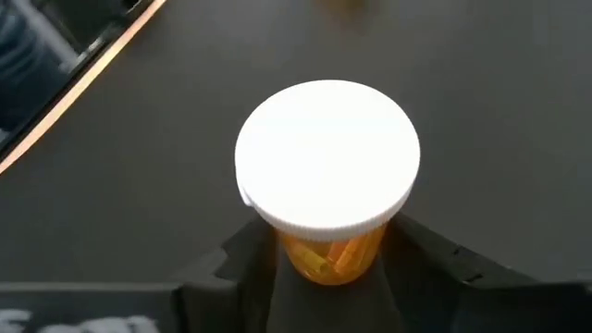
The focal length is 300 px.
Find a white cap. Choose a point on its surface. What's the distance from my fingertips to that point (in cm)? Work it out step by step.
Where the fingertips would meet: at (326, 219), depth ≈ 10.9 cm
White cap: at (327, 151), depth ≈ 7.5 cm
Forward = object depth − fingertip depth = 7.5 − 10.9 = -3.4 cm
Right of the fingertips ≈ -0.3 cm
Down from the fingertips ≈ -2.3 cm
Straight-line distance = √(forward² + right² + down²) = √((-3.4)² + (-0.3)² + (-2.3)²) = 4.1 cm
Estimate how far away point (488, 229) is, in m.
0.123
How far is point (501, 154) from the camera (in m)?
0.141
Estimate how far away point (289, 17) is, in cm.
23.8
